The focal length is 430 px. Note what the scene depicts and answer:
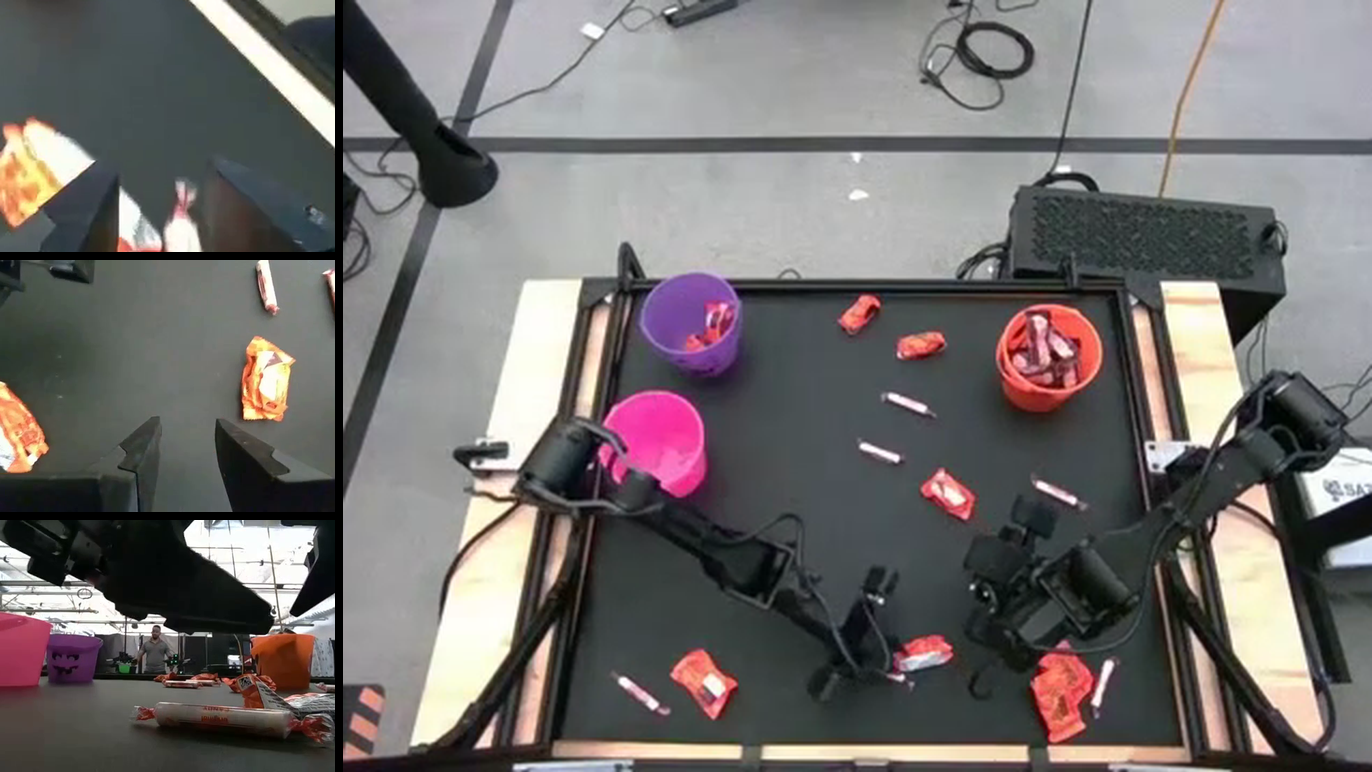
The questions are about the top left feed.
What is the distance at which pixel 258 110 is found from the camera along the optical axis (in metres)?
0.20

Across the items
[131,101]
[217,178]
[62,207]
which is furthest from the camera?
[131,101]

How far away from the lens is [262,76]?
0.703 ft

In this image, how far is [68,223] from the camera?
69mm

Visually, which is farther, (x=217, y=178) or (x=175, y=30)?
(x=175, y=30)

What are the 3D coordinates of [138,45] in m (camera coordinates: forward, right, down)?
(0.218, -0.015, -0.041)

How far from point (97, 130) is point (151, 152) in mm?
25

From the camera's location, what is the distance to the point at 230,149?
18.5 cm

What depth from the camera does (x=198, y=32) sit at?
0.751 feet

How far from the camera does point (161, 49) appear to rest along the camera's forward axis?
21.8 cm

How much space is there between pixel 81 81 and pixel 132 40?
3.9 centimetres

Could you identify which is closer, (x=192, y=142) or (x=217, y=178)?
(x=217, y=178)

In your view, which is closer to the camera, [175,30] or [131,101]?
[131,101]

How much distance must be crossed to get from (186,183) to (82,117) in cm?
5.4

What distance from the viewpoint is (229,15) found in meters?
0.24

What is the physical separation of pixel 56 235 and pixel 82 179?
0.076 feet

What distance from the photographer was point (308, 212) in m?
0.08

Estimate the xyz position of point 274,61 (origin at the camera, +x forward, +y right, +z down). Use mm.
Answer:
(220, 53, -33)

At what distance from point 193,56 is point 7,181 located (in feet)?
0.37

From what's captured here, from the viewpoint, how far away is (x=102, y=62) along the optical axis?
0.680 ft

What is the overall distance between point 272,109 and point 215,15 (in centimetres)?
6.9

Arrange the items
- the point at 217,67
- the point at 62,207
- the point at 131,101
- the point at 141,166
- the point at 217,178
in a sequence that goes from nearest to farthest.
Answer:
the point at 62,207
the point at 217,178
the point at 141,166
the point at 131,101
the point at 217,67

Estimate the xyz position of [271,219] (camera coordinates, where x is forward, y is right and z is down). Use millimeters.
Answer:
(74, 17, 15)
